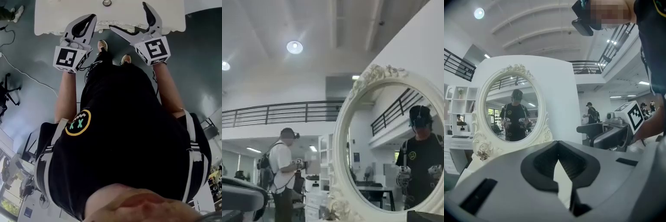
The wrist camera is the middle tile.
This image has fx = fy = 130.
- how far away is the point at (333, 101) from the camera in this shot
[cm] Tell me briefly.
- In camera coordinates, the point at (333, 101) has a depth of 497.3 centimeters.
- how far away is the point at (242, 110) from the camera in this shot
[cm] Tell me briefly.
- In camera coordinates, the point at (242, 110) has a depth of 466.7 centimeters.
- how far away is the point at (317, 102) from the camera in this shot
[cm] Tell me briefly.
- In camera coordinates, the point at (317, 102) has a depth of 494.7 centimeters.
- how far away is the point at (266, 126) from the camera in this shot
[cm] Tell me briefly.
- In camera coordinates, the point at (266, 126) has a depth of 446.0 centimeters.
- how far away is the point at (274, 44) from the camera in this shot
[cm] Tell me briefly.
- In camera coordinates, the point at (274, 44) has a depth of 450.3 centimeters.
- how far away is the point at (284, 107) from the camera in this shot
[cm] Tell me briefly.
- In camera coordinates, the point at (284, 107) has a depth of 484.7 centimeters.
